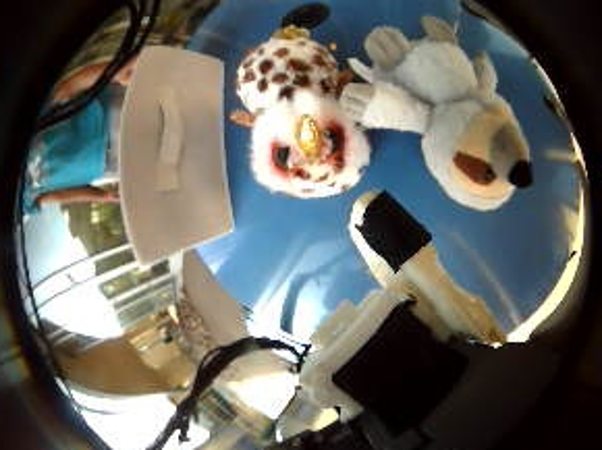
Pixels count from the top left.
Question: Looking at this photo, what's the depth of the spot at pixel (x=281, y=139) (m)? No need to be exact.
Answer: around 0.09 m

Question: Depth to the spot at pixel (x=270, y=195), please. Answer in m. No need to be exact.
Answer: around 0.20 m

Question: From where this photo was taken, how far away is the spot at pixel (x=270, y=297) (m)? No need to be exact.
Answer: around 0.26 m

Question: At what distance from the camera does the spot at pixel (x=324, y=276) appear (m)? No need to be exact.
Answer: around 0.19 m

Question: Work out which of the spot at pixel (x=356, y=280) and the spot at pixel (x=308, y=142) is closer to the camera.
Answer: the spot at pixel (x=308, y=142)

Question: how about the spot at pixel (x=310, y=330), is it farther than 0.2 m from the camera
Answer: yes

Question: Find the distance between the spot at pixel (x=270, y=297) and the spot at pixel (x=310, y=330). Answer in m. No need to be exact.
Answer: around 0.09 m

